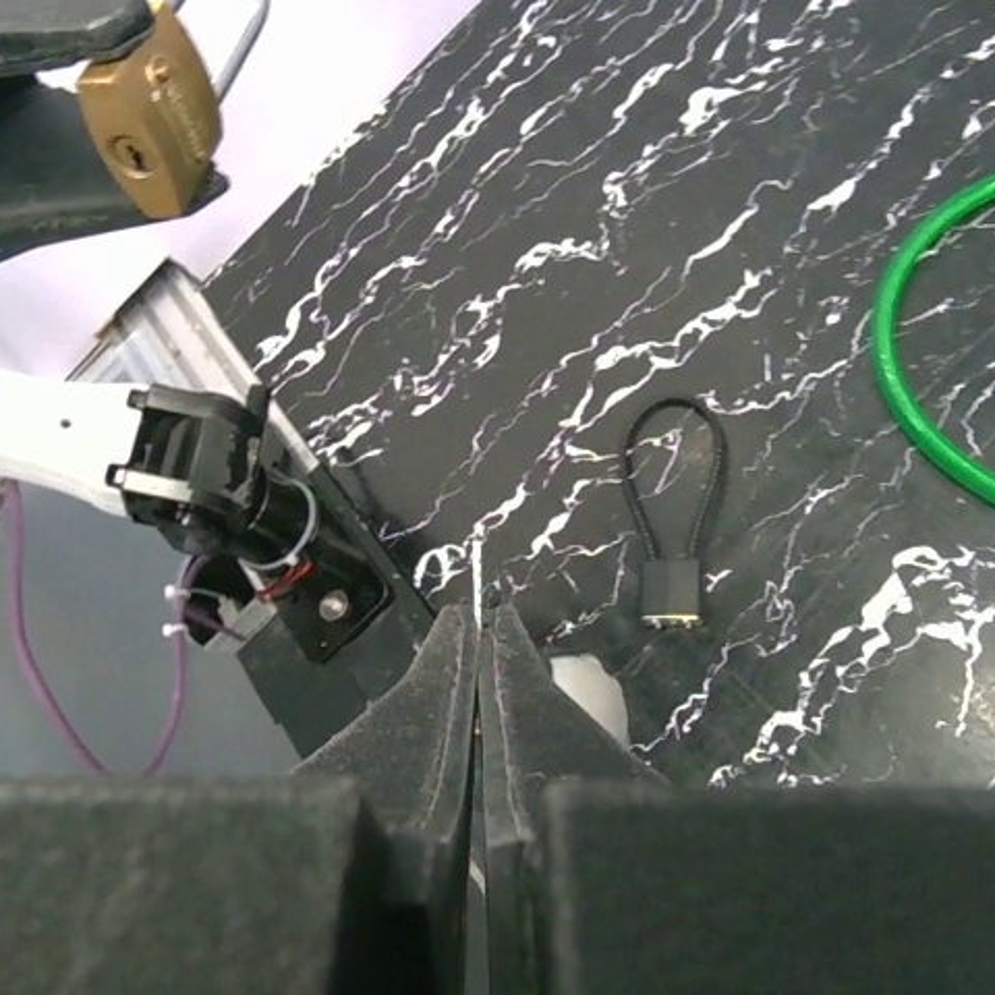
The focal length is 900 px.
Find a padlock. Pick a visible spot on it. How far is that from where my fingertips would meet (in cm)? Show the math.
Where the fingertips would meet: pixel (479, 622), depth: about 14.9 cm
Padlock: pixel (150, 104), depth: about 15.9 cm
Forward = object depth - fingertip depth = 15.9 - 14.9 = 1.0 cm
Right of the fingertips: about -5.9 cm
Down from the fingertips: about -9.1 cm
Straight-line distance = sqrt(forward^2 + right^2 + down^2) = sqrt(1.0^2 + (-5.9)^2 + (-9.1)^2) = 10.9 cm
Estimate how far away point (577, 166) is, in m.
0.63
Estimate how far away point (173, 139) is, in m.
0.17
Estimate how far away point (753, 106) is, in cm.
58.2
